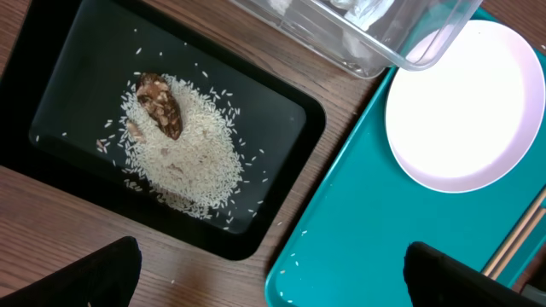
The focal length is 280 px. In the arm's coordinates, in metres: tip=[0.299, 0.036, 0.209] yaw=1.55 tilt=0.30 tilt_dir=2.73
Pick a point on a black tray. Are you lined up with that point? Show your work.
Black tray: pixel (74, 60)
Where the gripper would land: (249, 150)
Gap right in the image ≈ -0.170 m
Gap up in the image ≈ 0.089 m
Image right, in the arm's axes = (cos(yaw), sin(yaw)) = (cos(1.55), sin(1.55)) = (0.021, 1.000)
Image up, in the arm's axes = (-sin(yaw), cos(yaw)) = (-1.000, 0.021)
Move = gap right × image right + gap up × image up = -0.170 × (0.021, 1.000) + 0.089 × (-1.000, 0.021) = (-0.093, -0.168) m
Target = tip + move = (0.299, 0.036) + (-0.093, -0.168) = (0.206, -0.132) m
Distance to move = √((-0.093)² + (-0.168)²) = 0.192 m
Lined up (within 0.02 m)? 0.192 ≥ 0.02, so no
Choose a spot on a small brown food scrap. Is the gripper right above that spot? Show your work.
Small brown food scrap: pixel (156, 99)
Where the gripper would land: (249, 150)
Gap right in the image ≈ -0.089 m
Gap up in the image ≈ 0.053 m
Image right, in the arm's axes = (cos(yaw), sin(yaw)) = (cos(1.55), sin(1.55)) = (0.021, 1.000)
Image up, in the arm's axes = (-sin(yaw), cos(yaw)) = (-1.000, 0.021)
Move = gap right × image right + gap up × image up = -0.089 × (0.021, 1.000) + 0.053 × (-1.000, 0.021) = (-0.055, -0.088) m
Target = tip + move = (0.299, 0.036) + (-0.055, -0.088) = (0.244, -0.052) m
Distance to move = √((-0.055)² + (-0.088)²) = 0.104 m
Lined up (within 0.02 m)? 0.104 ≥ 0.02, so no
